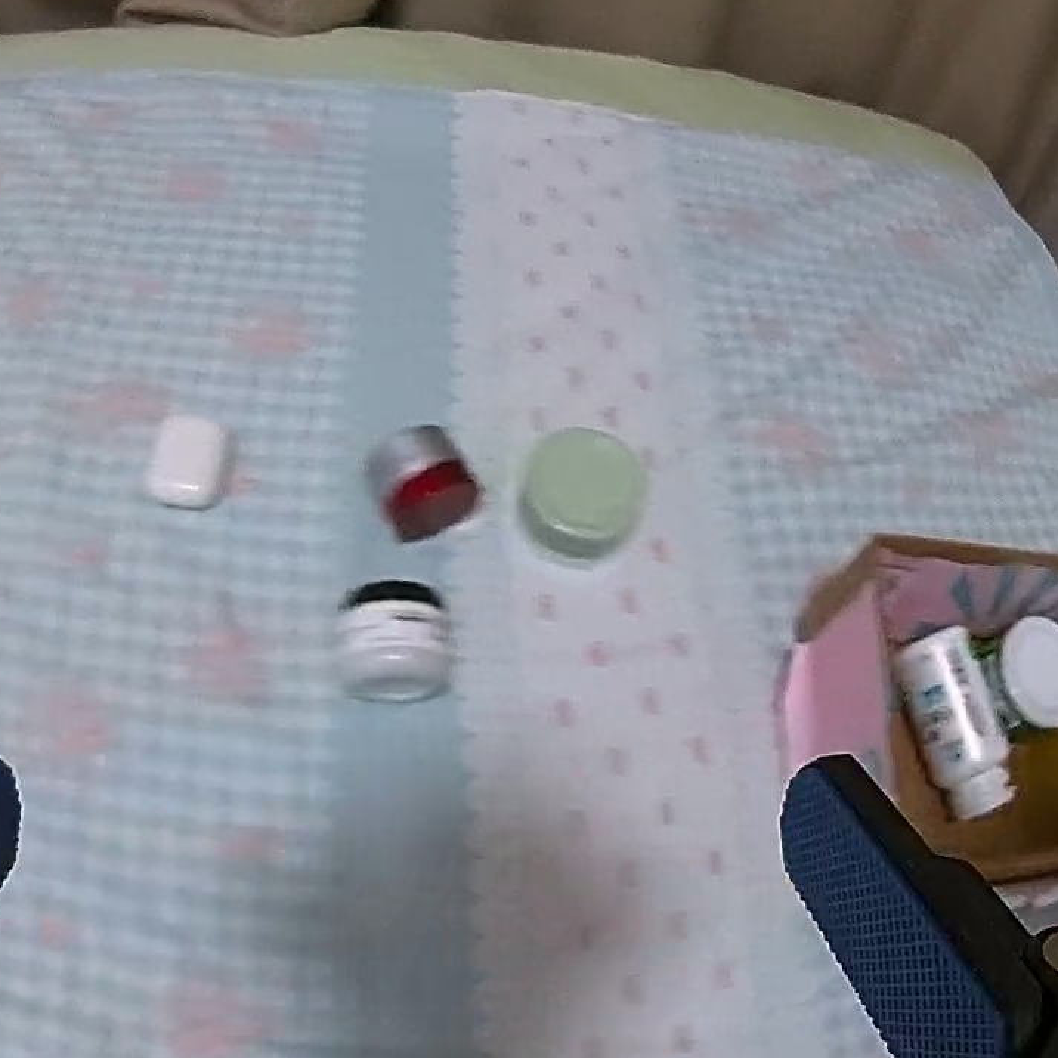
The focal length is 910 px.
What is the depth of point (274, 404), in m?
0.57
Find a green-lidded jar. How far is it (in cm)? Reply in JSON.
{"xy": [582, 486], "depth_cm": 51.6}
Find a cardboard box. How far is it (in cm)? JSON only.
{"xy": [863, 590], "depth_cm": 43.8}
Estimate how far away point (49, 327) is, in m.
0.59
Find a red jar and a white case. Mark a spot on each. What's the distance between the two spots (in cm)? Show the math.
Red jar: at (427, 479), depth ≈ 50.9 cm
White case: at (186, 461), depth ≈ 54.4 cm
Offset across the image ≈ 14.6 cm
Depth offset = 54.4 - 50.9 = 3.5 cm
Distance = √(offset across the image² + depth offset²) = √(14.6² + 3.5²) = 15.0 cm
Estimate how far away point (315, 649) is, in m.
0.49
